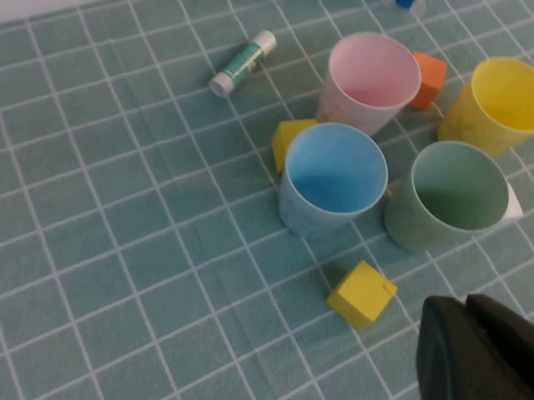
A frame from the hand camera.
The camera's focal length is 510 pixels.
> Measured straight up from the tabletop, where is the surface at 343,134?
It's 0.084m up.
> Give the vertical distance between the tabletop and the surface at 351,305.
Its height is 0.033m.
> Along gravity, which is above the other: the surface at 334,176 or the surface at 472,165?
The surface at 472,165 is higher.
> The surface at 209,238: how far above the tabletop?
Its height is 0.000m.
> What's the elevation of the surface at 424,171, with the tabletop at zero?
Its height is 0.050m.
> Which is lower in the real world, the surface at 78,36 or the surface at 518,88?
The surface at 78,36 is lower.
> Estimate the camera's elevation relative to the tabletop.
The camera is at 0.398m.
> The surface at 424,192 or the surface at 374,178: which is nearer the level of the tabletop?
The surface at 424,192 is lower.
